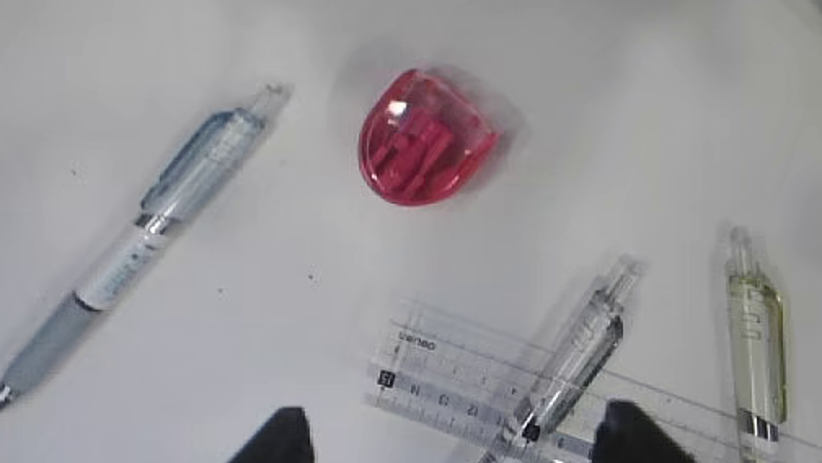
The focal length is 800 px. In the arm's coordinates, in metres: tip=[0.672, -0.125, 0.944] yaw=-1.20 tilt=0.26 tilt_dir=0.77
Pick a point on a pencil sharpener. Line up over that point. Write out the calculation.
Pencil sharpener: pixel (428, 139)
Spot straight below the gripper: (484, 255)
Error right in the image ≈ -0.017 m
Error up in the image ≈ 0.039 m
Image right, in the arm's axes = (cos(yaw), sin(yaw)) = (cos(-1.20), sin(-1.20)) = (0.362, -0.932)
Image up, in the arm's axes = (-sin(yaw), cos(yaw)) = (0.932, 0.362)
Move = error right * image right + error up * image up = -0.017 * (0.362, -0.932) + 0.039 * (0.932, 0.362) = (0.030, 0.030) m
Target = tip + move = (0.672, -0.125) + (0.030, 0.030) = (0.702, -0.095) m
Distance to move = sqrt(0.030^2 + 0.030^2) = 0.042 m
Lined up to begin with (within 0.02 m)? 0.042 >= 0.02, so no
